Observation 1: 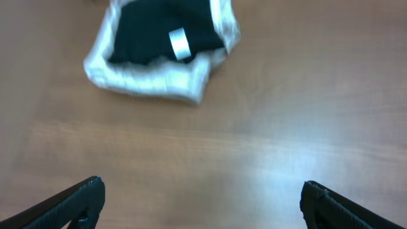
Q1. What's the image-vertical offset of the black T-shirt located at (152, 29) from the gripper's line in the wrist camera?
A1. You need 0.050 m up.

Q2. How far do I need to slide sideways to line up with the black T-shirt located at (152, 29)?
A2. Probably 0.086 m left.

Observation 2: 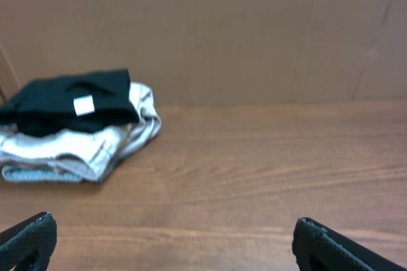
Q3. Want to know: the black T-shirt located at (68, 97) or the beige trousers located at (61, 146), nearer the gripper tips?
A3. Closer one's the beige trousers.

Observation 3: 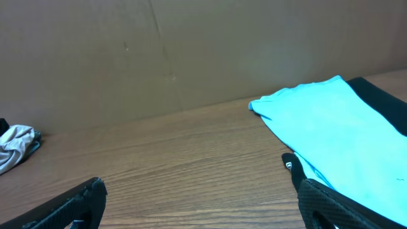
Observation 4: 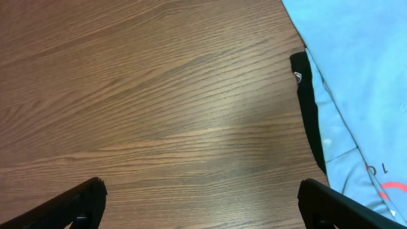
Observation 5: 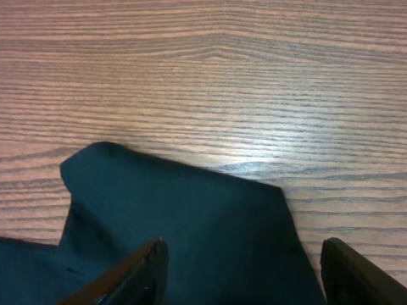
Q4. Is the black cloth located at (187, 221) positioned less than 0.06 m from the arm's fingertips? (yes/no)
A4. No.

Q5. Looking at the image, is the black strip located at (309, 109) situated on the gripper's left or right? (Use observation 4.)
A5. The answer is right.

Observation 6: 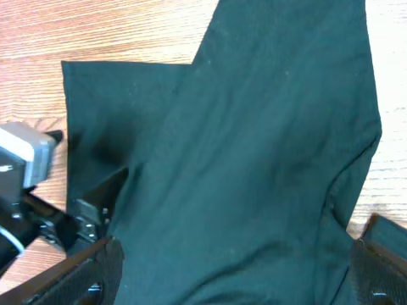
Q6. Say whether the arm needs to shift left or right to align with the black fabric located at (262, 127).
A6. It's right for the black fabric located at (262, 127).

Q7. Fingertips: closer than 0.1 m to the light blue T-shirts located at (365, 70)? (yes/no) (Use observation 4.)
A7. No.

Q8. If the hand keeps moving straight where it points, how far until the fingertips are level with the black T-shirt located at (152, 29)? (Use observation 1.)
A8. The black T-shirt located at (152, 29): 0.305 m.

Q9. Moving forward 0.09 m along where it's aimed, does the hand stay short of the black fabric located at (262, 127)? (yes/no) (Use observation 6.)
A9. Yes.

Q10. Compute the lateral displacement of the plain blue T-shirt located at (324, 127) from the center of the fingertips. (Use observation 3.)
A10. Maybe 0.229 m right.

